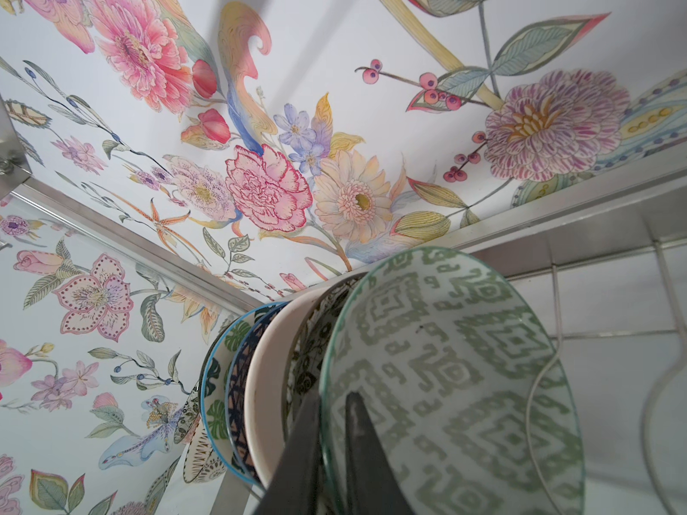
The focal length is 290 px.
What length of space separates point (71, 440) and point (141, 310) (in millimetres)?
249

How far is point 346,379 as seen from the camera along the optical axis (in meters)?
0.10

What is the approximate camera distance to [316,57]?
236 mm

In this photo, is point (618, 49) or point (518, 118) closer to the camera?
point (618, 49)

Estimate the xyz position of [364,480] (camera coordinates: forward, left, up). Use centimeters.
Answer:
(6.3, -0.4, -4.4)

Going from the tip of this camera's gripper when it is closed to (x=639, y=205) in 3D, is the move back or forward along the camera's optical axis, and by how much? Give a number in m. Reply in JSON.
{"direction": "forward", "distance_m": 0.024}

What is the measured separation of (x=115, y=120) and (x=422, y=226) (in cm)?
41.6

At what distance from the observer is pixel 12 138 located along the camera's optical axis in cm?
19.5

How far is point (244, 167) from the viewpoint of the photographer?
0.36 meters

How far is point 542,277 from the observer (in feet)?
0.55

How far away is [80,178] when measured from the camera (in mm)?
498

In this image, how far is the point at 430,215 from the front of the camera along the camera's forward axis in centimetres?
32.7

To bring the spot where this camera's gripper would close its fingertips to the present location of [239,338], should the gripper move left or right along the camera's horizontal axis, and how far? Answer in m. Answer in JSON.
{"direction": "left", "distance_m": 0.081}

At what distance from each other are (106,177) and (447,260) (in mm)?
585

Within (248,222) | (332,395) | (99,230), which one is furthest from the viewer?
(99,230)

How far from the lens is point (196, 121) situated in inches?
12.84

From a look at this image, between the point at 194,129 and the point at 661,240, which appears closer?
the point at 661,240

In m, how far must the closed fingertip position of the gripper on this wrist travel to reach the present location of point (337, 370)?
0.01

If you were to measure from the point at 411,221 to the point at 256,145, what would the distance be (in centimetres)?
20.1

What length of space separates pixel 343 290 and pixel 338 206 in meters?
0.23

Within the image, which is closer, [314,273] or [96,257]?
[314,273]

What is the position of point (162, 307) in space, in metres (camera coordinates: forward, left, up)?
(0.681, 0.441, -0.112)

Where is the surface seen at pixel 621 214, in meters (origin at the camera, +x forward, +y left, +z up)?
(0.125, -0.115, 0.017)

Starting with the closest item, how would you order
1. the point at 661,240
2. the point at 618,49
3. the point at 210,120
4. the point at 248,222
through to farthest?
1. the point at 661,240
2. the point at 618,49
3. the point at 210,120
4. the point at 248,222

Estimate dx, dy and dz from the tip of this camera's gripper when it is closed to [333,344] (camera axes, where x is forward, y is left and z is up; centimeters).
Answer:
(0.0, -0.2, 1.9)

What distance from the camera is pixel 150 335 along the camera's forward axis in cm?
65.7

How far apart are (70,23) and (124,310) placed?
54.4 cm
